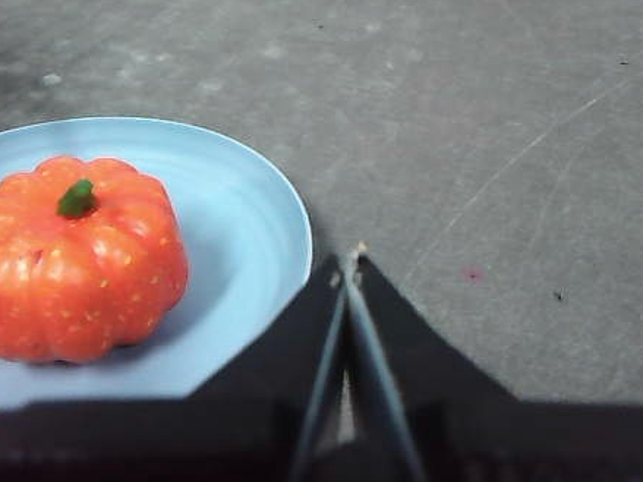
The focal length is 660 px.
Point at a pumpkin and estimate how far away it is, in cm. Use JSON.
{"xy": [69, 258], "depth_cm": 21.8}
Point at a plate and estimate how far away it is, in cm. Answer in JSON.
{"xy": [235, 191], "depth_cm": 32.3}
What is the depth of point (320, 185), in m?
0.346
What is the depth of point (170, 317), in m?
0.268
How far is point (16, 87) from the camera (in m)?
0.413
